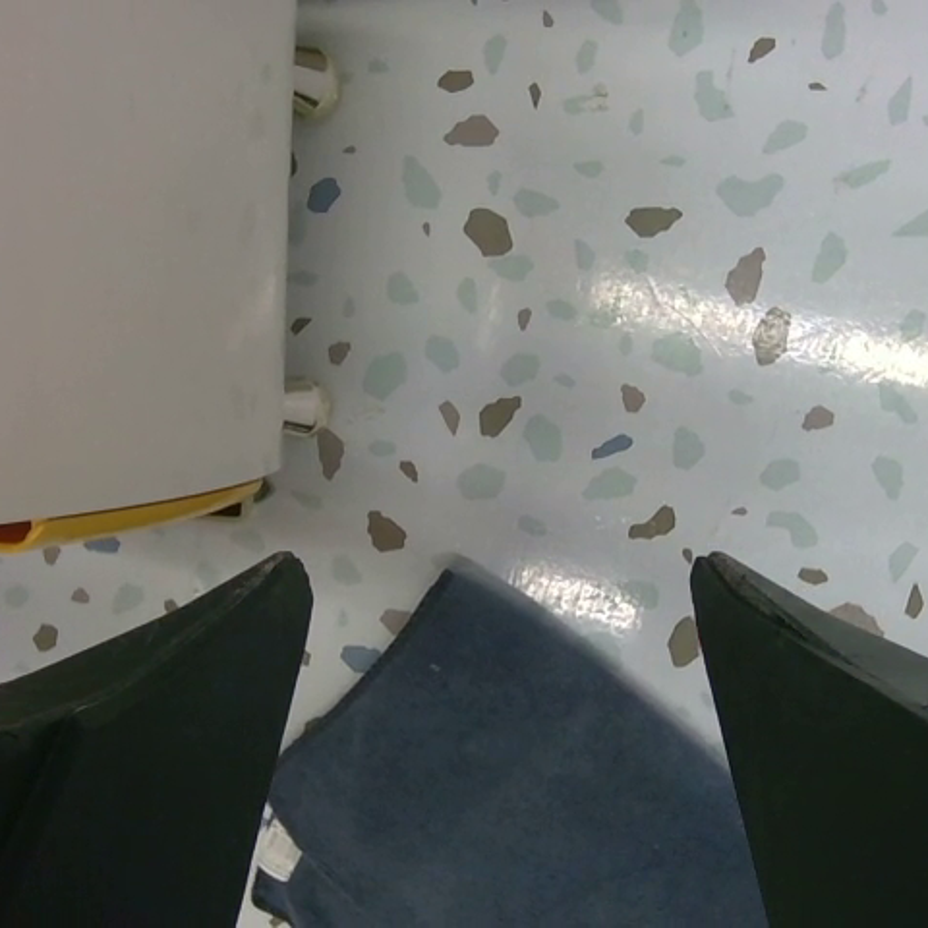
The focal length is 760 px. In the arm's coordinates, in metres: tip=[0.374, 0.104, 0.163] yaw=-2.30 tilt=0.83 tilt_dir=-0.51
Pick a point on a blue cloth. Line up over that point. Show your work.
Blue cloth: pixel (492, 782)
Where the gripper would land: (592, 495)
Gap right in the picture ≈ -0.038 m
Gap up in the picture ≈ -0.118 m
Picture right, in the arm's axes = (cos(yaw), sin(yaw)) = (cos(-2.30), sin(-2.30)) = (-0.666, -0.746)
Picture up, in the arm's axes = (-sin(yaw), cos(yaw)) = (0.746, -0.666)
Move = gap right · picture right + gap up · picture up = -0.038 · (-0.666, -0.746) + (-0.118) · (0.746, -0.666) = (-0.063, 0.107) m
New position = tip + move = (0.374, 0.104) + (-0.063, 0.107) = (0.311, 0.211) m
Length of the move = √((-0.063)² + 0.107²) = 0.124 m
Lined up to begin with (within 0.02 m)? 0.124 ≥ 0.02, so no
